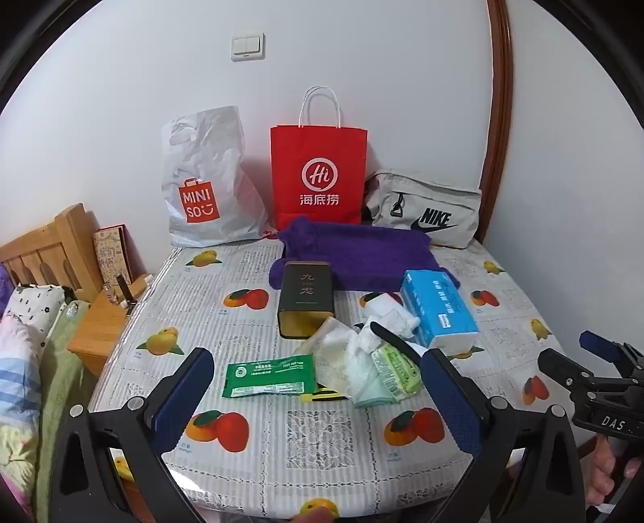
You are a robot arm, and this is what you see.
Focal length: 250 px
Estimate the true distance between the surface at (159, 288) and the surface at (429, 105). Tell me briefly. About 86.8 cm.
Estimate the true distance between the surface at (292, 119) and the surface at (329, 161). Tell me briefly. About 18.2 cm.
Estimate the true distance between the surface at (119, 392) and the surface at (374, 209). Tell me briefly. About 69.0 cm.
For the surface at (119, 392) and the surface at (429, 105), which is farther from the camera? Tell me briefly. The surface at (429, 105), by depth.
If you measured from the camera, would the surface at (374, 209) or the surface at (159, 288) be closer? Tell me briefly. Going with the surface at (159, 288).
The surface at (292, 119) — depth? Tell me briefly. It's roughly 56.3 cm from the lens.
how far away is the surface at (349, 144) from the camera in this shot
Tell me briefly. I'd say 51.6 cm.
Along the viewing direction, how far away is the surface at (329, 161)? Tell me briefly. Looks like 53.6 cm.
